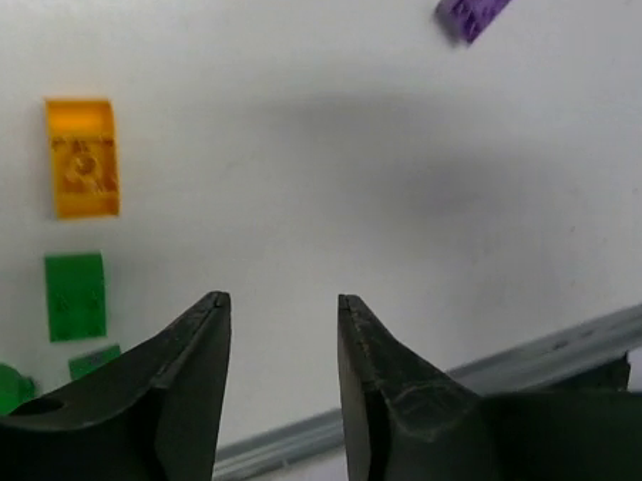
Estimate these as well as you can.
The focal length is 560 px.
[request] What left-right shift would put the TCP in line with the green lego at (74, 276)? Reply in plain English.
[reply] Approximately 0.125 m to the left.
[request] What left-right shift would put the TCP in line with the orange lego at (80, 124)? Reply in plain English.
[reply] Approximately 0.105 m to the left.
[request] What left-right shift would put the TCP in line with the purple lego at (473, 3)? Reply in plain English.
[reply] Approximately 0.118 m to the right.
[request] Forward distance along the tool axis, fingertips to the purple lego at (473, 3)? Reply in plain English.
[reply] Roughly 0.280 m ahead of the tips.
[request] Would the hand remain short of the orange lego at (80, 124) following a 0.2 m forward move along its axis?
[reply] No
